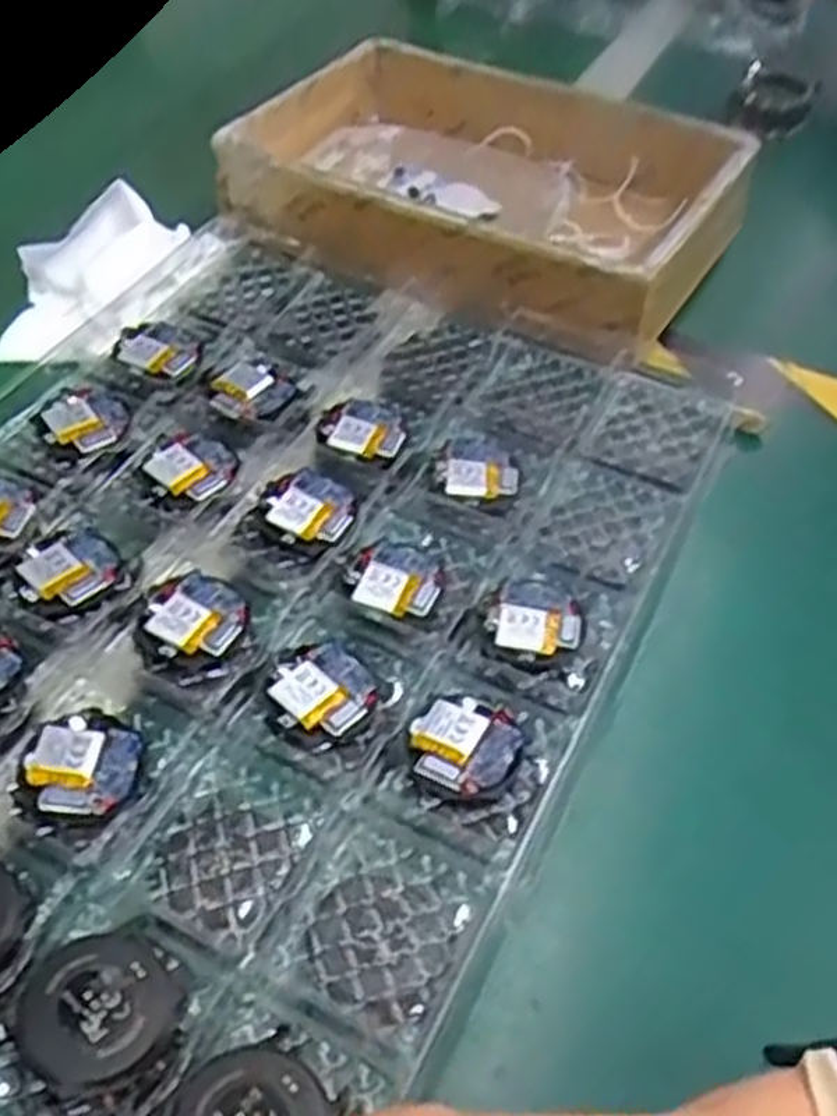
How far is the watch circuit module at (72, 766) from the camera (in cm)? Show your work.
Edges: (19, 765), (143, 764)
Actual size ≈ 4.3 cm
Size in the image = √((143 - 19)² + (765 - 764)²) = 124 px
Focal length ≈ 1080 px
Distance from the camera = focal length · actual size / size in the image = 1080 · 4.3 / 124 = 37.5 cm
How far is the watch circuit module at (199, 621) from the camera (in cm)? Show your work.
Edges: (136, 629), (249, 629)
Actual size ≈ 4.4 cm
Size in the image = 249 - 136 = 113 px
Distance from the camera = focal length · actual size / size in the image = 1080 · 4.4 / 113 = 42.1 cm
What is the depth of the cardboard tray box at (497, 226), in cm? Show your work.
Edges: (229, 123), (724, 249)
Actual size ≈ 29.5 cm
Size in the image = √((724 - 229)² + (249 - 123)²) = 511 px
Distance from the camera = focal length · actual size / size in the image = 1080 · 29.5 / 511 = 62.3 cm
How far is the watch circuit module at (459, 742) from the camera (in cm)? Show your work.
Edges: (407, 742), (526, 742)
Actual size ≈ 4.3 cm
Size in the image = 526 - 407 = 119 px
Distance from the camera = focal length · actual size / size in the image = 1080 · 4.3 / 119 = 39.0 cm
